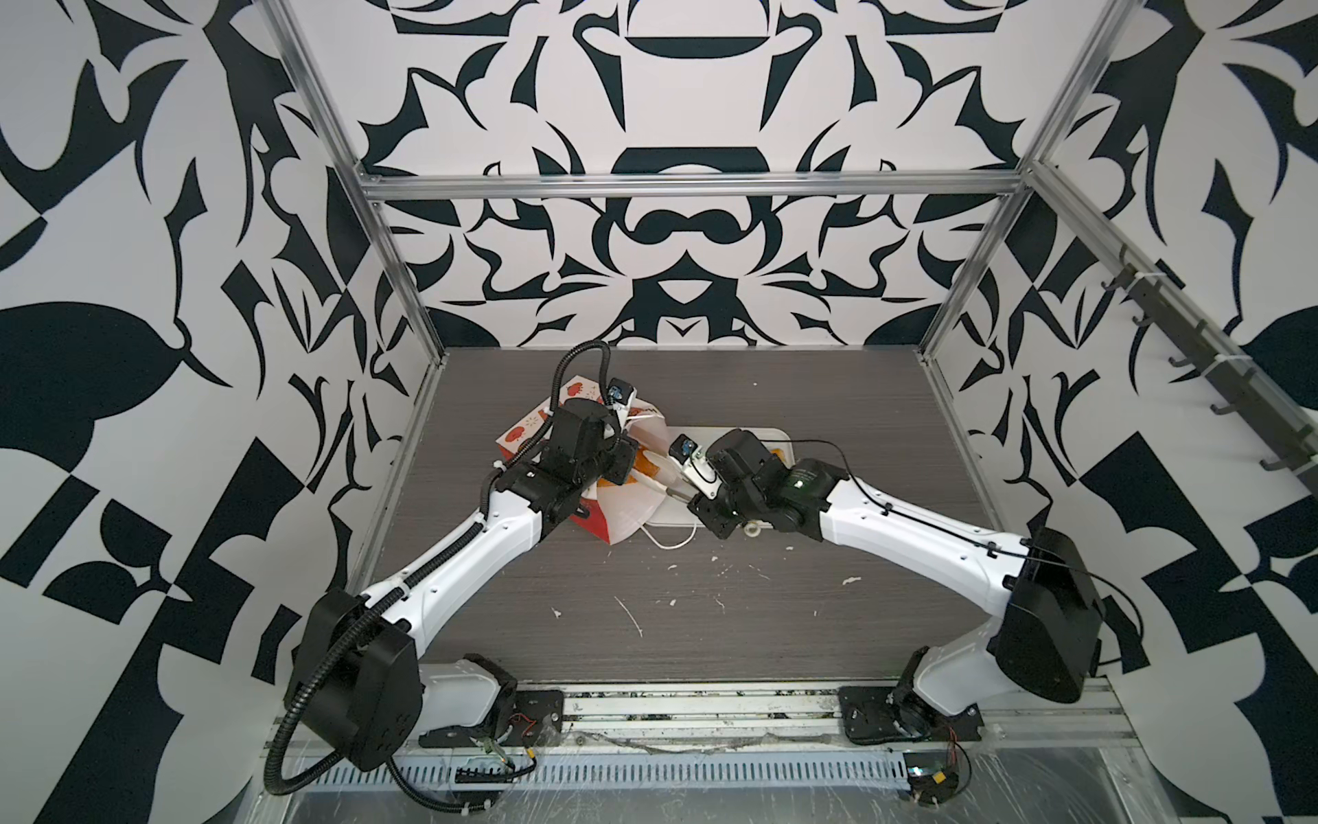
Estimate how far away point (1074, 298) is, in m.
0.845
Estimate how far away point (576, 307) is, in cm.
118.5
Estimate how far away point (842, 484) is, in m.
0.565
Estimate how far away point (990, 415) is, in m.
1.029
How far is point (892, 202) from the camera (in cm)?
99.9
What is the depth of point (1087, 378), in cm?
81.9
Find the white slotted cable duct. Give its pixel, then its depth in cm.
(672, 768), 71.5 cm
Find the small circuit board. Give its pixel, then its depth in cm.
(932, 778), 70.9 cm
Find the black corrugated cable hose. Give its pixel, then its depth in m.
(274, 755), 0.355 m
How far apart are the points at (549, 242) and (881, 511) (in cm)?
83.0
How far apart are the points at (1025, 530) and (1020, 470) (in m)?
0.108
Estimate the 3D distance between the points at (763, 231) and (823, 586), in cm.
68.1
